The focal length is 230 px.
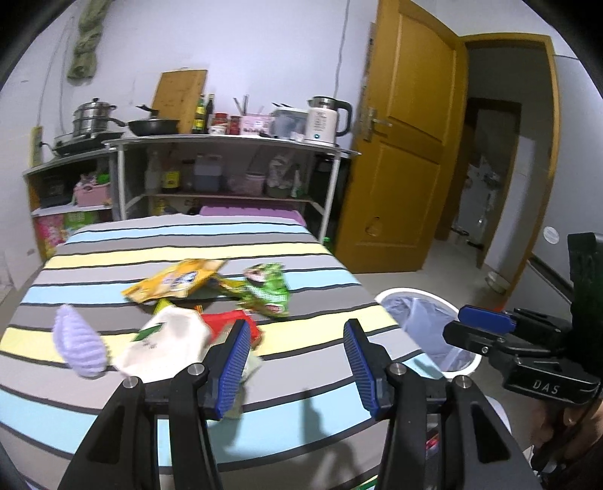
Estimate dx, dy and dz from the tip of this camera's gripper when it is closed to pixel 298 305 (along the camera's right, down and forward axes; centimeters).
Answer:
(-0.1, 2.1, 17.3)

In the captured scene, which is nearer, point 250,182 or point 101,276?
point 101,276

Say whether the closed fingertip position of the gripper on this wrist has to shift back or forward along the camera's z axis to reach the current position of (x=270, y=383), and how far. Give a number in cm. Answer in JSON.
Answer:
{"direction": "forward", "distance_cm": 6.5}

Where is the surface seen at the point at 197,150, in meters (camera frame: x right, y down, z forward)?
(-0.573, -0.639, 1.110)

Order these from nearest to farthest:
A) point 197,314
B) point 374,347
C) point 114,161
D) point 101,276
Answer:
point 374,347, point 197,314, point 101,276, point 114,161

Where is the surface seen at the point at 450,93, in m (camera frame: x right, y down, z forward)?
(0.989, -1.110, 0.953)

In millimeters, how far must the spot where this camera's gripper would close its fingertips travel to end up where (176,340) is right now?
116

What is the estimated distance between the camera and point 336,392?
0.641ft

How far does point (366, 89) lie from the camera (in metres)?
0.89

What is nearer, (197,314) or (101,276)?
(197,314)

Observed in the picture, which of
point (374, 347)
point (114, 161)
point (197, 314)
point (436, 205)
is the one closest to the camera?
point (374, 347)

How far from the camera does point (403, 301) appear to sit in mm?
469

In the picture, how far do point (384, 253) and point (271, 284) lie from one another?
4.287ft

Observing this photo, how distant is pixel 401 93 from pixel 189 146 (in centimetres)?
120.8

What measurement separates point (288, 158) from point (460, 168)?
8.096 ft

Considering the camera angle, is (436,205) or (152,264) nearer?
(152,264)

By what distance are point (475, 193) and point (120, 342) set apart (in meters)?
3.80

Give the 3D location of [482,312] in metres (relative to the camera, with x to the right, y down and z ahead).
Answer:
(0.164, 0.044, 0.155)

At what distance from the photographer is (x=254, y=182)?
3.978 ft

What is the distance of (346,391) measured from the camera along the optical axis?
0.20 meters

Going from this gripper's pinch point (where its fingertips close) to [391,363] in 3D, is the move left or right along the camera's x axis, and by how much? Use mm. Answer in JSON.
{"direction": "right", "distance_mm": 36}

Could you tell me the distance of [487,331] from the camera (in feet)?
0.39

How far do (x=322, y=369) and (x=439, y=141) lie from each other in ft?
5.03

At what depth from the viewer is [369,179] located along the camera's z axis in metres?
1.15

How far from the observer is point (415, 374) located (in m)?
0.07

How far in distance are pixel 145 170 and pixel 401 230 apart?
5.306ft

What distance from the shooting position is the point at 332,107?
0.85 m
